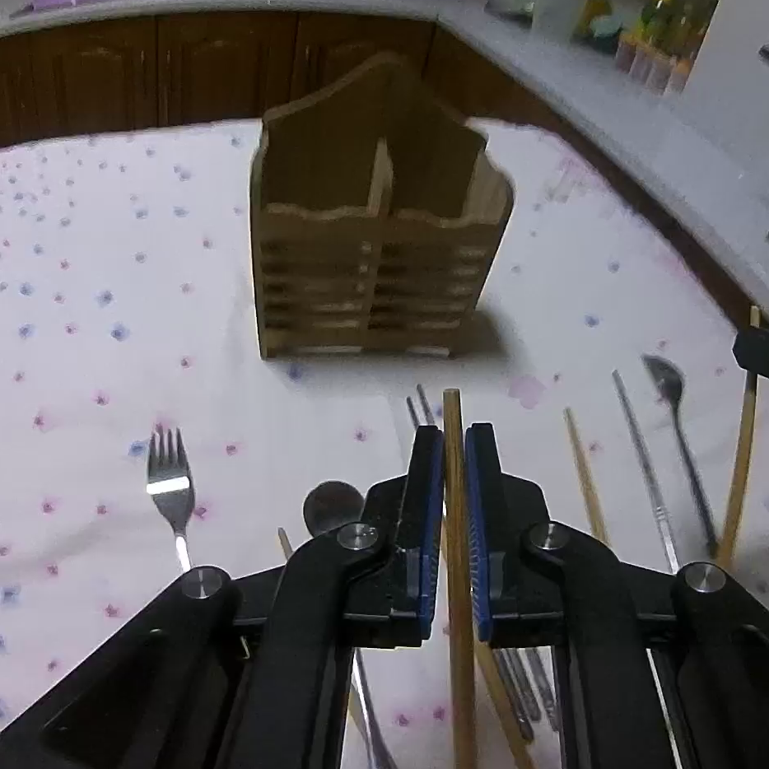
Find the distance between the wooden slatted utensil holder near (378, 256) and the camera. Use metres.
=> About 0.29 m.
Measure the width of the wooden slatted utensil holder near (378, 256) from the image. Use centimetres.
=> About 15 cm.
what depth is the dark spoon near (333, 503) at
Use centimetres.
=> About 25 cm.
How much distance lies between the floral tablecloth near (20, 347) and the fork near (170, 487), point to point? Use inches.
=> About 7 in.
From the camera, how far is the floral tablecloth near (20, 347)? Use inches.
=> About 10 in.
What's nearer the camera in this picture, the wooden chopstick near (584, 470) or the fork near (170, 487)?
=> The fork.
